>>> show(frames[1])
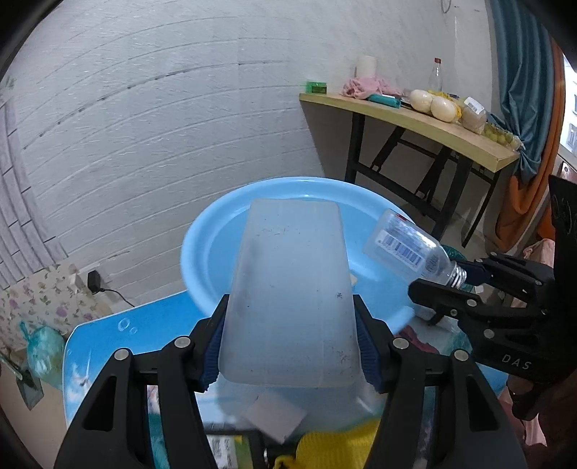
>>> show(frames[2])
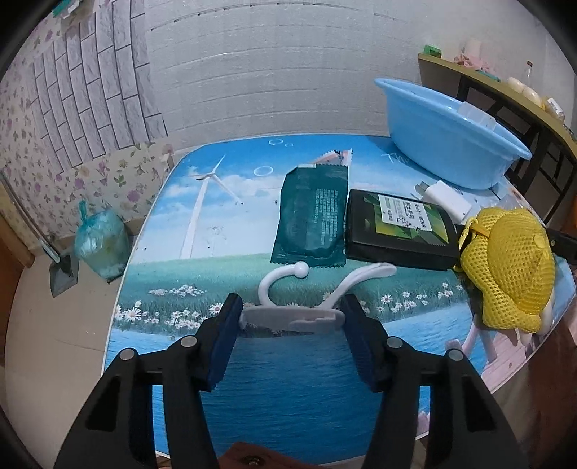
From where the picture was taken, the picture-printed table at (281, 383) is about 10.1 cm away.
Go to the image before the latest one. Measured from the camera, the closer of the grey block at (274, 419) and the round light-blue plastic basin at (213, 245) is the grey block.
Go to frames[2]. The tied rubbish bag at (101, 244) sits 65.3 cm from the camera.
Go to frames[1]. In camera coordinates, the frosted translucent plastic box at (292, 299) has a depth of 9.8 cm.
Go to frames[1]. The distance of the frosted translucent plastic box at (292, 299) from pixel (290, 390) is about 14.7 cm.
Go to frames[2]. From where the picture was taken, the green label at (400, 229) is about 14.1 cm away.
